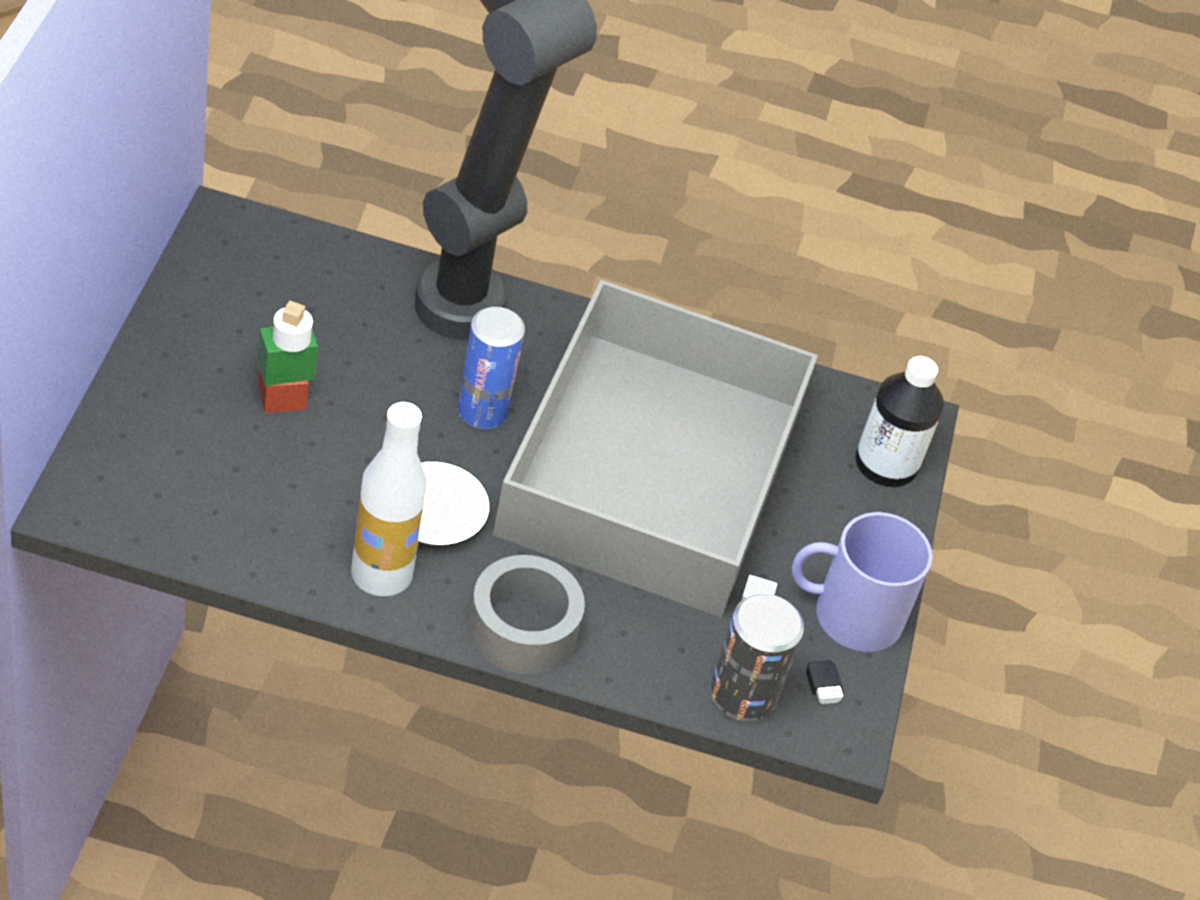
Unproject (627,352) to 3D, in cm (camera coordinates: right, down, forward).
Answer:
(2.9, -10.4, 253.8)

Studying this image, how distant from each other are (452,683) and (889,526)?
108.6cm

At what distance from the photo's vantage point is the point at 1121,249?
13.312ft

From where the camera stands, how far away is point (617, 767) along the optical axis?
3208 millimetres

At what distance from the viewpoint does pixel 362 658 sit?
325.9 cm

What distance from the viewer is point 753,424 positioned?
2.499 metres

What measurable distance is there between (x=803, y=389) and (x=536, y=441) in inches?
11.06

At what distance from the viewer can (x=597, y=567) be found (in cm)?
233.4

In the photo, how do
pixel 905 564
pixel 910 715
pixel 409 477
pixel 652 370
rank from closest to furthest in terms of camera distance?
pixel 409 477
pixel 905 564
pixel 652 370
pixel 910 715

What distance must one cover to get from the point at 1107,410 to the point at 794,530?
1521mm

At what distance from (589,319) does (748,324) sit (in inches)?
53.17

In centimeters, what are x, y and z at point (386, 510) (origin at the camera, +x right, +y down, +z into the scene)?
(-19.7, 5.6, 218.3)

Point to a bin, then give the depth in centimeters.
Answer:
(655, 447), 245.6 centimeters

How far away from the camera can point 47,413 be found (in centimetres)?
227.4

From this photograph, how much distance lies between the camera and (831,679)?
7.493 ft

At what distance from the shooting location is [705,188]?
399.2 centimetres

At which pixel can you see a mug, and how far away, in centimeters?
[860, 597], 227.2 centimeters

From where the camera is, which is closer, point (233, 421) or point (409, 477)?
point (409, 477)
